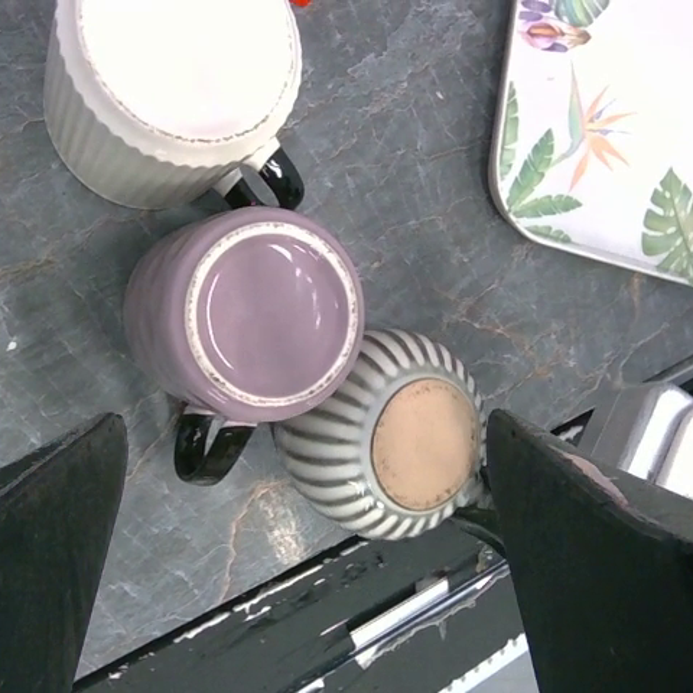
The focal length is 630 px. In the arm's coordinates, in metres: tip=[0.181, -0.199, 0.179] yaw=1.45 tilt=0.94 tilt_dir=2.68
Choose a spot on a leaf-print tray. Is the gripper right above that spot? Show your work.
Leaf-print tray: pixel (660, 90)
Spot straight below the gripper: (205, 395)
Error right in the picture ≈ 0.343 m
Error up in the picture ≈ 0.192 m
Picture right, in the arm's axes = (cos(yaw), sin(yaw)) = (cos(1.45), sin(1.45)) = (0.121, 0.993)
Picture up, in the arm's axes = (-sin(yaw), cos(yaw)) = (-0.993, 0.121)
Move = error right * picture right + error up * picture up = 0.343 * (0.121, 0.993) + 0.192 * (-0.993, 0.121) = (-0.149, 0.364) m
New position = tip + move = (0.181, -0.199) + (-0.149, 0.364) = (0.032, 0.165) m
Length of the move = sqrt((-0.149)^2 + 0.364^2) = 0.393 m
Lined up (within 0.02 m)? 0.393 >= 0.02, so no
